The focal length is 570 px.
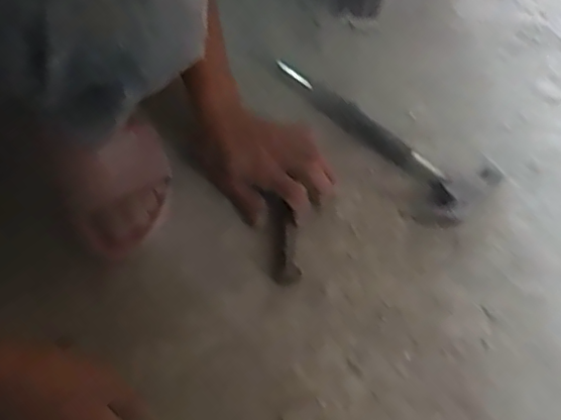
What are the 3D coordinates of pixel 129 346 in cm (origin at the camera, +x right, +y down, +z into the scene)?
(-13.8, 12.5, 52.3)

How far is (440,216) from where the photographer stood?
22.93 inches

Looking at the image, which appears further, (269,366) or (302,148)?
(302,148)

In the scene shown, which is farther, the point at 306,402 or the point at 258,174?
the point at 258,174

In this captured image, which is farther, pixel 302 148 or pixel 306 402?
pixel 302 148

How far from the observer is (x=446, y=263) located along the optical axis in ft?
1.867

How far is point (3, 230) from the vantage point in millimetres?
552

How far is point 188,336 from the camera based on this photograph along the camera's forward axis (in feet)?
1.725

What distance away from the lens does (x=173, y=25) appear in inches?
10.74

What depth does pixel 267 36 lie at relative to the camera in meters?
0.709

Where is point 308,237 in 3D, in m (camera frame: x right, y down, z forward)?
(0.028, 0.028, 0.583)

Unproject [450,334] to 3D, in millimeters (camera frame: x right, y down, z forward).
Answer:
(159, 117, 534)

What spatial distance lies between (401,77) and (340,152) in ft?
0.456

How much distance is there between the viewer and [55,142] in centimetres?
56.4

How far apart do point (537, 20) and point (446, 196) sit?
1.112ft

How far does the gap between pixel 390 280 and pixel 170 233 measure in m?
0.224

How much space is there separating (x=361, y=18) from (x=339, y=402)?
18.13 inches

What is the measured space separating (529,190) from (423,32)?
255 millimetres

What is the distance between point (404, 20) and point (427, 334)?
0.426m

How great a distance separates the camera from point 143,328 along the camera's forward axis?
530 millimetres

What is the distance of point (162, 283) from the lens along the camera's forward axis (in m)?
0.549
